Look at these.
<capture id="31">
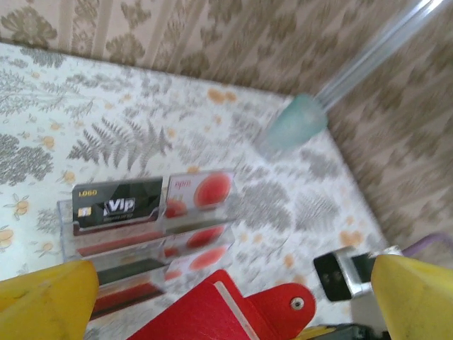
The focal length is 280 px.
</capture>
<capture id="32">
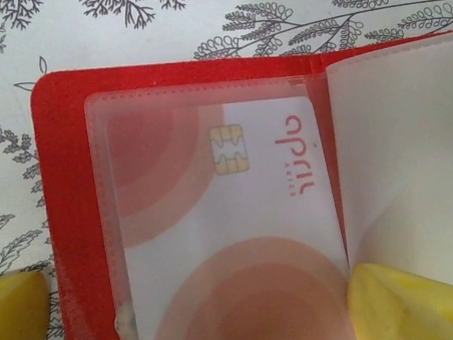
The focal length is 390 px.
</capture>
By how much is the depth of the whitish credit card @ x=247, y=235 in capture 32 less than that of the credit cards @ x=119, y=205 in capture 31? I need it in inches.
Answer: 7.5
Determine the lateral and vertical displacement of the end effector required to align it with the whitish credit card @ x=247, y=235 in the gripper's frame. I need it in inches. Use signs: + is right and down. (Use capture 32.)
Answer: (+0.4, -0.6)
